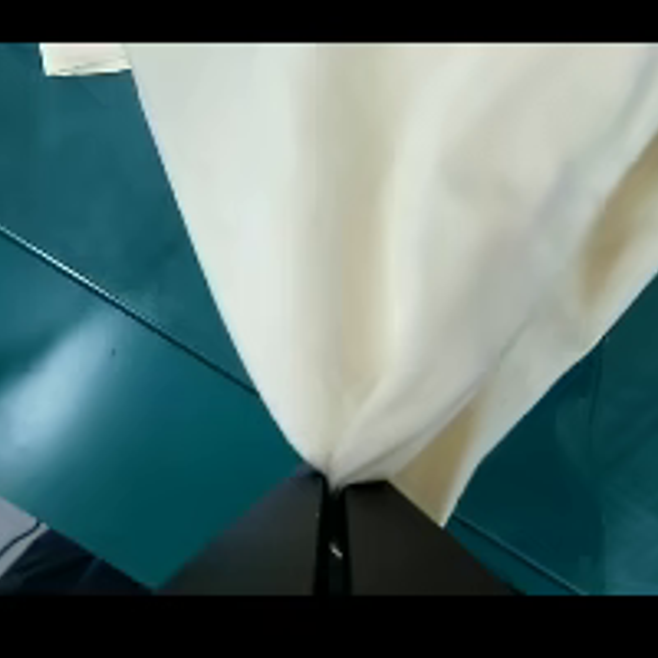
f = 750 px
[INFO] depth gap the surface at column 27, row 485 vs the surface at column 83, row 294: 7.4cm
[INFO] depth gap the surface at column 103, row 176 vs the surface at column 435, row 564: 23.3cm
[INFO] depth gap the surface at column 87, row 399 vs the surface at column 409, row 514: 27.7cm
[INFO] estimated 3D distance, the surface at column 27, row 485 to the surface at column 83, row 294: 14.8cm
[INFO] range the surface at column 409, row 514 to the surface at column 87, row 399: 31.3cm
[INFO] the surface at column 64, row 87 camera depth: 33.2cm
